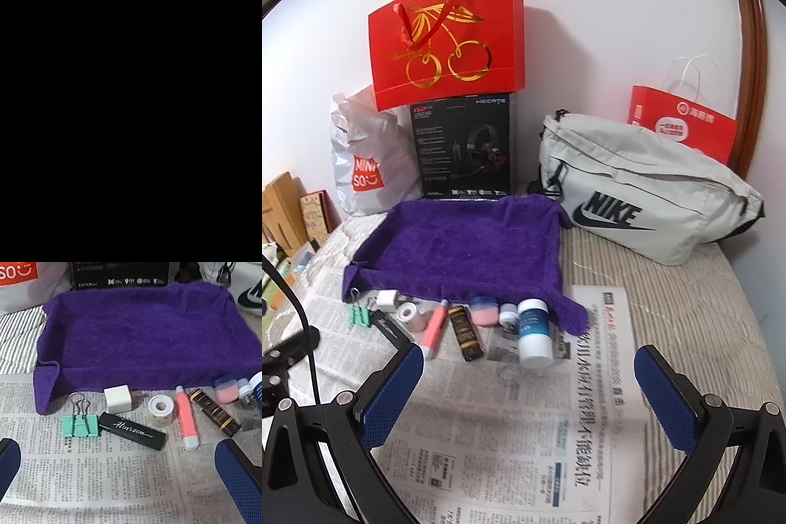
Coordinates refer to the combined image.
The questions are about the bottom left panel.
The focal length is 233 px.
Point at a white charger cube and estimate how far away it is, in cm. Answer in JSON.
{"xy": [117, 399], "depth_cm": 27.1}
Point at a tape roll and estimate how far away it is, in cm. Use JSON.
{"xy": [161, 409], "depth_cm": 26.7}
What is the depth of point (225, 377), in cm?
27.9
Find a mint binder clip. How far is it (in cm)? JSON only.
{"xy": [79, 422], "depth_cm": 26.2}
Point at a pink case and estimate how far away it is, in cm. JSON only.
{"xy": [225, 389], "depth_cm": 27.7}
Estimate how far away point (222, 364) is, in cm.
28.3
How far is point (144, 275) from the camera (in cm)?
47.7
